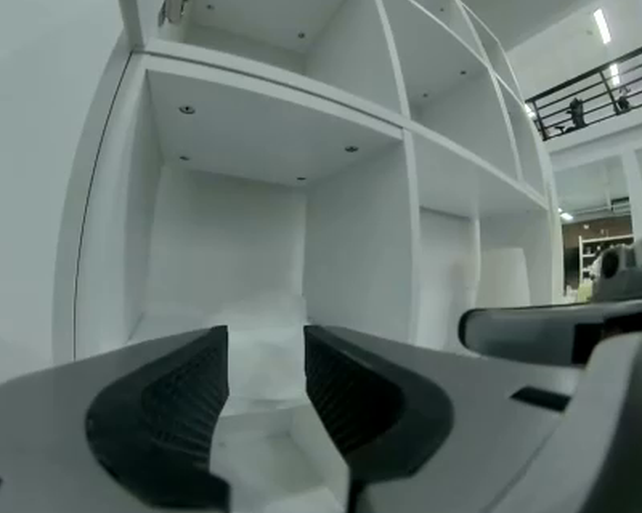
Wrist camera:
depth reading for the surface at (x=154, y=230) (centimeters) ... 32.1
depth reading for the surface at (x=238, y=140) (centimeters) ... 24.2
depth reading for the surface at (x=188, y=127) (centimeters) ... 20.3
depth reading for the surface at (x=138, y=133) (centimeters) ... 14.0
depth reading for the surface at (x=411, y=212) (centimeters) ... 24.9
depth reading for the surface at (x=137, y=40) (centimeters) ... 9.7
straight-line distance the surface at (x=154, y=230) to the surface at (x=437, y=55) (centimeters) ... 71.6
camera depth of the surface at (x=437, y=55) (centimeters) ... 44.7
